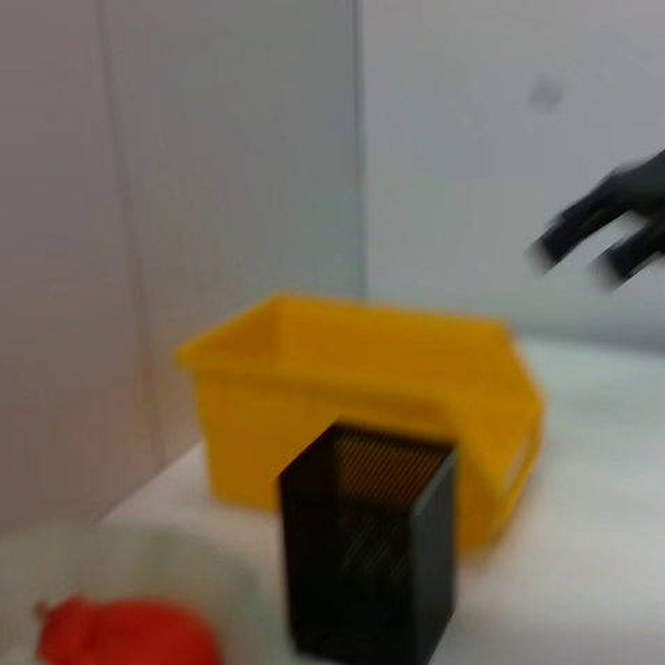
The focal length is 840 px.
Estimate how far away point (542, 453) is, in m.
0.64
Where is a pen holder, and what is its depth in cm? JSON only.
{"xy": [369, 554], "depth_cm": 40.2}
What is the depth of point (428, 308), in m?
0.97
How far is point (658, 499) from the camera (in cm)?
58.1
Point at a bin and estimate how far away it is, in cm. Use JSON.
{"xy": [362, 402], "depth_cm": 50.7}
